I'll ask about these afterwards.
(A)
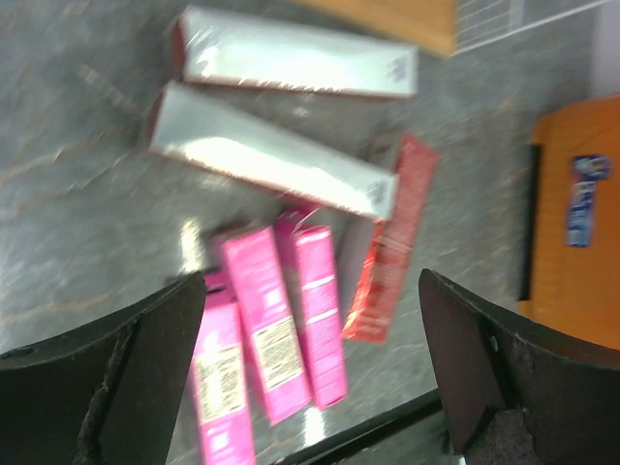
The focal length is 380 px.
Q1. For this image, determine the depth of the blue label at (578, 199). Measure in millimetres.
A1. 490 millimeters.

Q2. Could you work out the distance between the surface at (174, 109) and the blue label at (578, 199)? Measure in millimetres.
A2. 506 millimeters.

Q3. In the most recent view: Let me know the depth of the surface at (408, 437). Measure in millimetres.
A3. 462 millimeters.

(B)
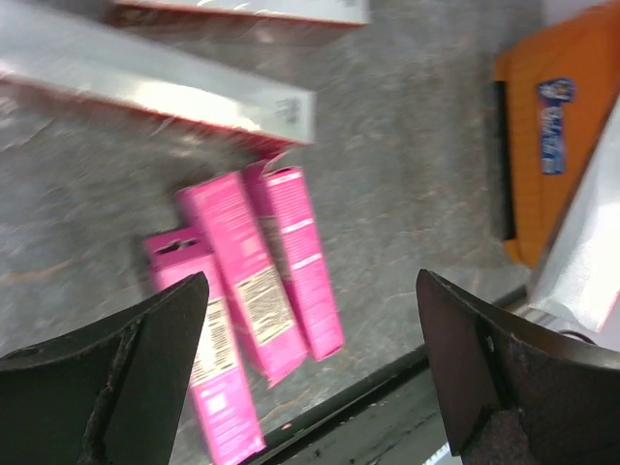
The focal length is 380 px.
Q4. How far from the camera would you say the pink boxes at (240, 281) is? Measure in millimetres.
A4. 276 millimeters.

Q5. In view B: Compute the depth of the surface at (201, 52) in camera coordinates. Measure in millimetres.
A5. 286 millimeters.

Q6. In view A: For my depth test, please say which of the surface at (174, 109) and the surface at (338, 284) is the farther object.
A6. The surface at (338, 284).

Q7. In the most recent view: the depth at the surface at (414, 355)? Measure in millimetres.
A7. 459 millimeters.

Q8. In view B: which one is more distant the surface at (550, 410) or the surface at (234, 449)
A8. The surface at (234, 449).

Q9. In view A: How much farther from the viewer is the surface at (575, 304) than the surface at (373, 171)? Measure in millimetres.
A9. 197 millimeters.

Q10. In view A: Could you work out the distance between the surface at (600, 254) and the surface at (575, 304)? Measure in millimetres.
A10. 76 millimeters.

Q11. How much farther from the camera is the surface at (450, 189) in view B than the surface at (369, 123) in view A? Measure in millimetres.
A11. 115 millimeters.

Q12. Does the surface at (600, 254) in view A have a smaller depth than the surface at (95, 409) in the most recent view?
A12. No.

